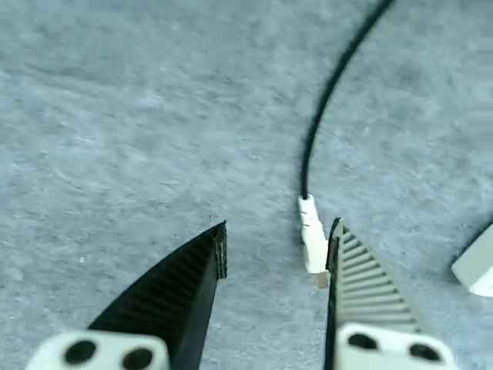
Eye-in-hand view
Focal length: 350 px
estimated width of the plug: 1.1 centimetres
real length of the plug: 4.2 centimetres
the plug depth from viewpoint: 17.9 centimetres
